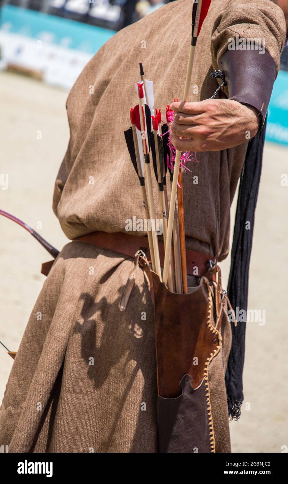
* **the leather quiver z-depth:** 1.50 m.
* **the leather strap near (142, 243) z-depth:** 1.57 m.
* **the black scarf z-depth:** 1.76 m.
* **the arrow near (148, 173) z-depth:** 1.44 m.
* **the spot at (154, 367) z-depth:** 1.53 m.
